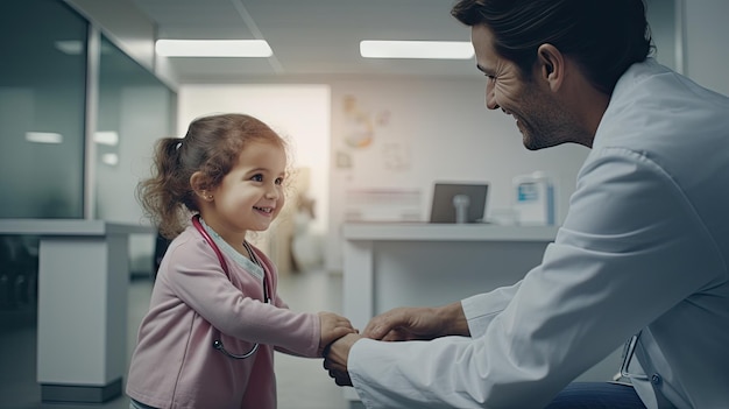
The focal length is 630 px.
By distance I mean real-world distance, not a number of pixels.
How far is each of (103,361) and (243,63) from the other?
14.8 ft

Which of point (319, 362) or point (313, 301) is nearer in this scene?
point (319, 362)

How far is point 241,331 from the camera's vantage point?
1.11 meters

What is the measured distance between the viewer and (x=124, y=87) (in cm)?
517

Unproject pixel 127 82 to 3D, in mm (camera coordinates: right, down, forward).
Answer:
(-1976, -1020, 5258)

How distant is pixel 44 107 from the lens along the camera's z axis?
3.81 meters

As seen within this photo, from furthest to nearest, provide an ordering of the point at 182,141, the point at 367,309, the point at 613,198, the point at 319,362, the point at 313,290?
1. the point at 313,290
2. the point at 319,362
3. the point at 367,309
4. the point at 182,141
5. the point at 613,198

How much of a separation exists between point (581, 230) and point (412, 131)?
6.34 meters

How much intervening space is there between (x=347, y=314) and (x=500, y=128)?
4.98 m

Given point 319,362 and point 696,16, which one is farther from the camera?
point 319,362

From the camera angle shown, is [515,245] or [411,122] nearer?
[515,245]

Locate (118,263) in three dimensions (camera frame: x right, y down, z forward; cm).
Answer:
(-104, 25, 266)

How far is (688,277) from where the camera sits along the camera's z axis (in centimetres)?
73

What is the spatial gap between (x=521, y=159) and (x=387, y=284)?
4.84 metres

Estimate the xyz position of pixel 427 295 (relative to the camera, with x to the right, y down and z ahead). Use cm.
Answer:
(26, 37, 257)

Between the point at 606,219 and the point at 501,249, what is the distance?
1.85 meters

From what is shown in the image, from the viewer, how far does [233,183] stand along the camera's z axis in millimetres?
1252

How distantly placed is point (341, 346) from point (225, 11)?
14.0ft

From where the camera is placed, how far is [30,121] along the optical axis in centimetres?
360

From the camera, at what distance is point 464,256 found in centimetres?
255

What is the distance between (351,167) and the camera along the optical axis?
6988mm

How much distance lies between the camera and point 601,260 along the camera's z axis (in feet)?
2.34

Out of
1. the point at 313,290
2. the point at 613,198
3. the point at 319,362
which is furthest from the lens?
the point at 313,290
